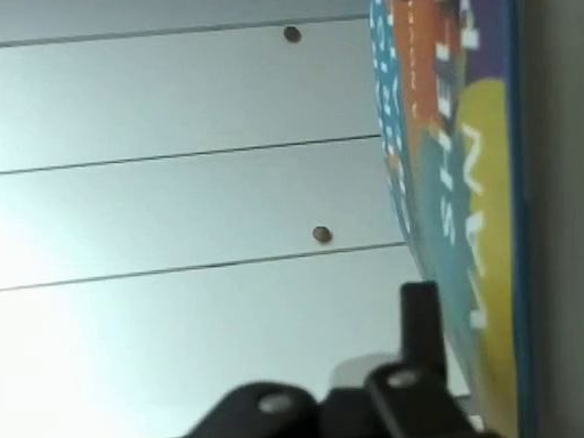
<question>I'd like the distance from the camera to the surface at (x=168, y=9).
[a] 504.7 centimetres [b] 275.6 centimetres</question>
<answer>[b]</answer>
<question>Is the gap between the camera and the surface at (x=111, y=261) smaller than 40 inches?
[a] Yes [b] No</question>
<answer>[b]</answer>
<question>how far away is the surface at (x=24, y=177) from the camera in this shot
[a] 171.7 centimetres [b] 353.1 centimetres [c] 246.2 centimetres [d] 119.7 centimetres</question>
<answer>[c]</answer>
